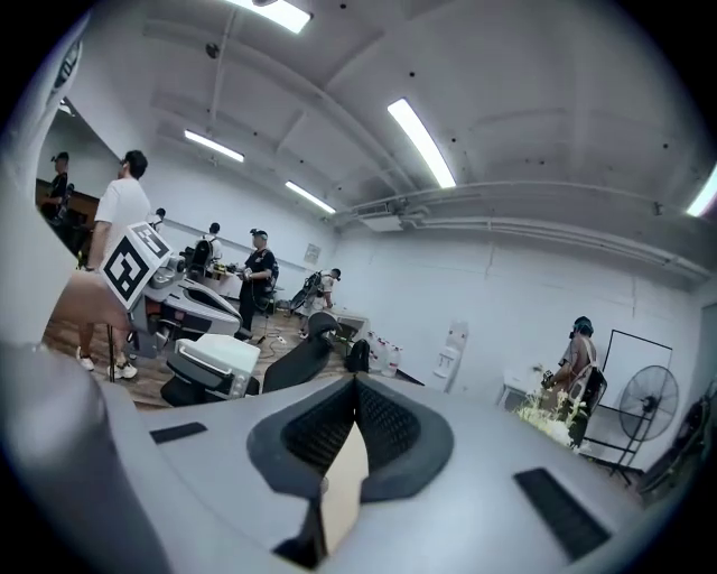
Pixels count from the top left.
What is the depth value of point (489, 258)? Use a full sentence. In camera coordinates, point (489, 258) has a depth of 2283 mm.
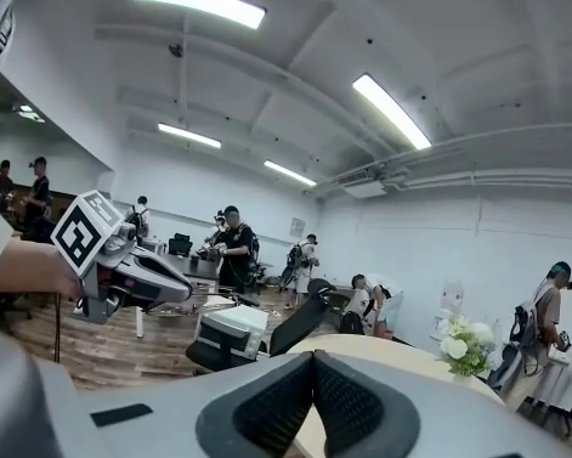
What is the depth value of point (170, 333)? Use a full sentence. In camera coordinates, point (170, 333) has a depth of 1632 mm.
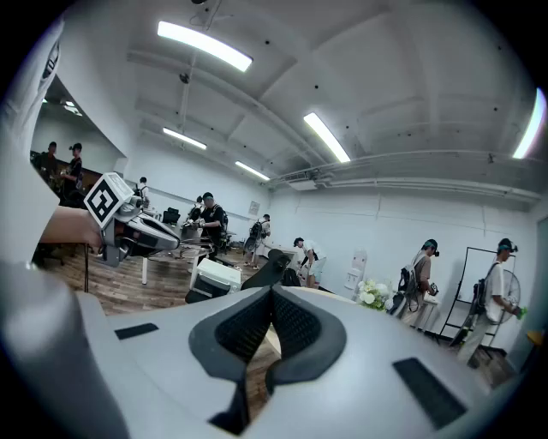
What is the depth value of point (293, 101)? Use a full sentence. In camera coordinates, point (293, 101) has a depth of 1837 mm.
